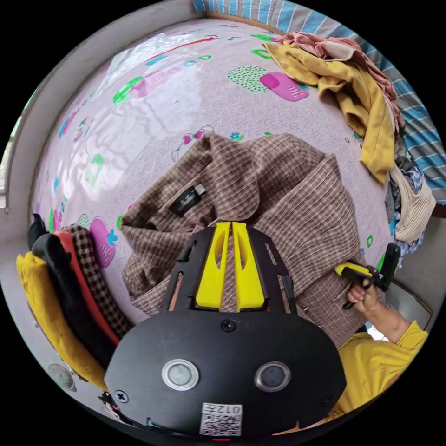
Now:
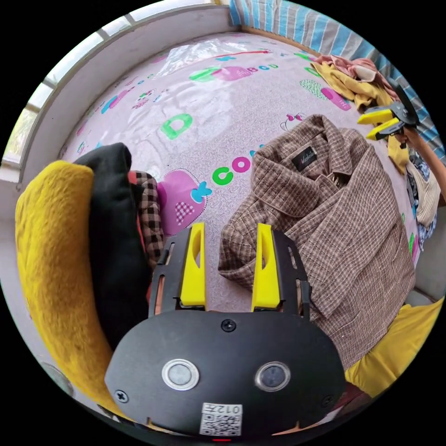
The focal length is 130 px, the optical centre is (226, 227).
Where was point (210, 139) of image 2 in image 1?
[113, 186]
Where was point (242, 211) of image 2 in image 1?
[130, 260]
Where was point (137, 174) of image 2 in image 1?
[72, 229]
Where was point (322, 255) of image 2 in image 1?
hidden
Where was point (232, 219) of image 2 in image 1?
[125, 266]
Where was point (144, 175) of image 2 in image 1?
[76, 228]
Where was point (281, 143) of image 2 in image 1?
[162, 187]
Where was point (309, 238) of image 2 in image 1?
hidden
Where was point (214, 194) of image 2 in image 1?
[119, 241]
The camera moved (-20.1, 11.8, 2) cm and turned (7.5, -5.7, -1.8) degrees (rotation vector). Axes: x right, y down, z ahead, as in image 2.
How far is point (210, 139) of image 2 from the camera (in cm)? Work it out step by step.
Match in image 1: (113, 186)
Lens distortion: too large to triangulate
Depth by eye ~ 24.0 cm
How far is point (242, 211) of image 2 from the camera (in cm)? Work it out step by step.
Match in image 1: (130, 260)
Lens distortion: too large to triangulate
Depth by eye ~ 20.6 cm
